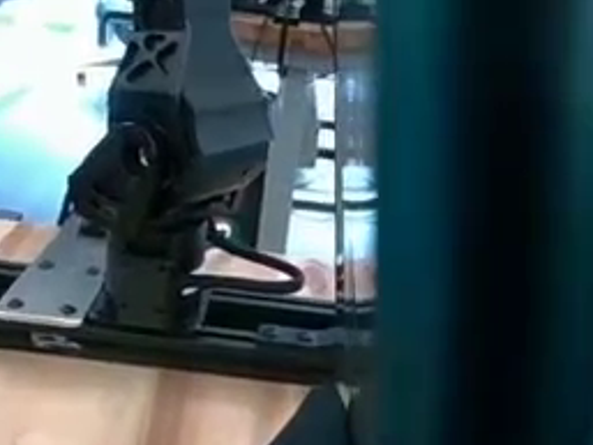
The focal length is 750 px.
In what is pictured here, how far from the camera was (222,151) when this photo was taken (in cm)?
39.9

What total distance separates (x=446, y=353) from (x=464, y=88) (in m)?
0.016

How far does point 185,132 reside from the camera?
38.5cm

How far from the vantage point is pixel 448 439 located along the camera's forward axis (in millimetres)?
47

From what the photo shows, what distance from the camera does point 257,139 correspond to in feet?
1.385

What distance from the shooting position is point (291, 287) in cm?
51.0

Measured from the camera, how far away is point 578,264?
0.045 meters

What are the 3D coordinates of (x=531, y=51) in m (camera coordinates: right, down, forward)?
(0.014, -0.010, 0.044)

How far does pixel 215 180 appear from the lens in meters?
0.407

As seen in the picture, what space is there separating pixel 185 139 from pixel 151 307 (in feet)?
0.355

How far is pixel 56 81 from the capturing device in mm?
3354

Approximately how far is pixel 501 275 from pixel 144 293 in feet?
1.326

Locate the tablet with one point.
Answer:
(511, 275)

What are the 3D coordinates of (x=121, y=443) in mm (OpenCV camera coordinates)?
(-88, 112, 368)
